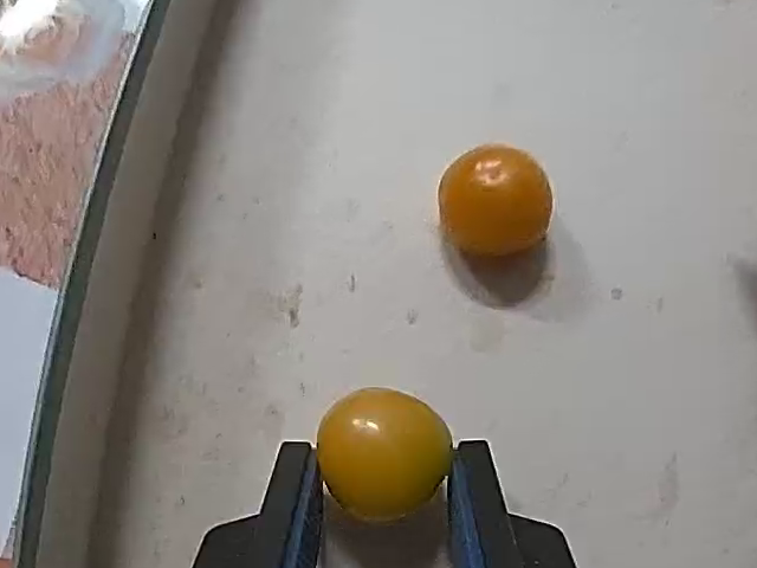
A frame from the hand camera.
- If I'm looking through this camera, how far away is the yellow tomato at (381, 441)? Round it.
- 11 cm
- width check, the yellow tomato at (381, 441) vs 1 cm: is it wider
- yep
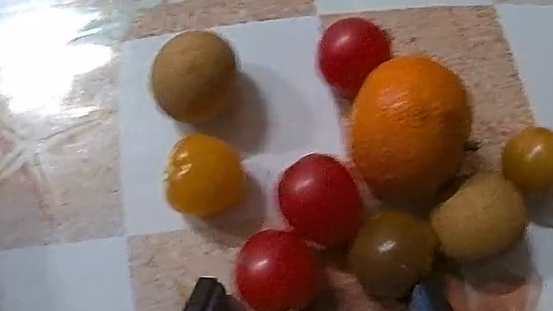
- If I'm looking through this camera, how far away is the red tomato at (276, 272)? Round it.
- 11 cm
